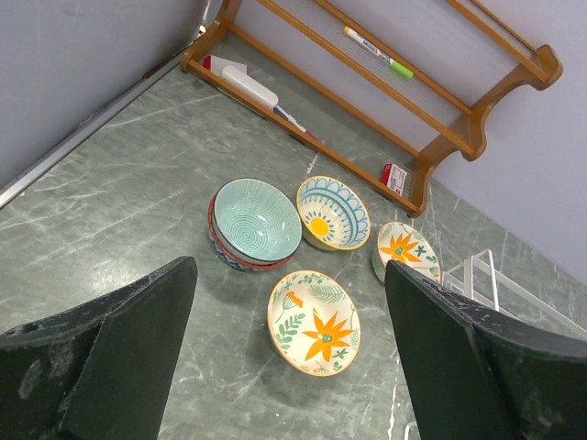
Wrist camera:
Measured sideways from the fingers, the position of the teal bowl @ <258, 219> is 47 millimetres left.
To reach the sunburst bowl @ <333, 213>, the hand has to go right.
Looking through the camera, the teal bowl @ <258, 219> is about 450 millimetres away.
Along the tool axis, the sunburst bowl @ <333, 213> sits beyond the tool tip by 292 millimetres.
